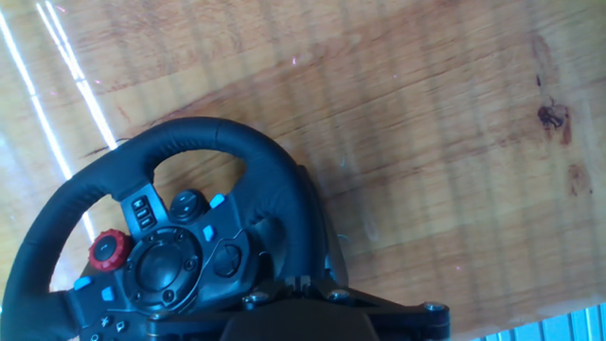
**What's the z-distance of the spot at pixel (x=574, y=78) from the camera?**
About 49.2 centimetres.

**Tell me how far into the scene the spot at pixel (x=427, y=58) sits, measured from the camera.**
About 48.0 centimetres.

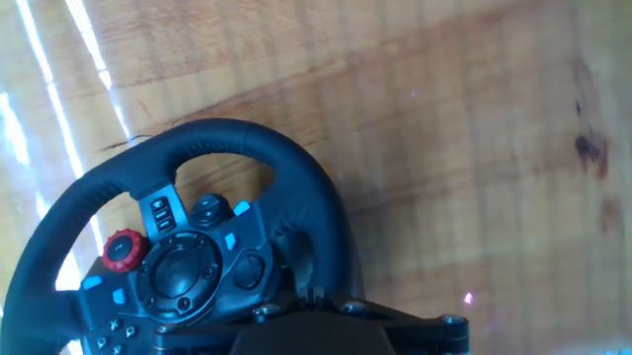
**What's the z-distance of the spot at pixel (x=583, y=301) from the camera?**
About 54.9 centimetres.

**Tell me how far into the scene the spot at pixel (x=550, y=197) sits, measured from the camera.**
About 51.7 centimetres.

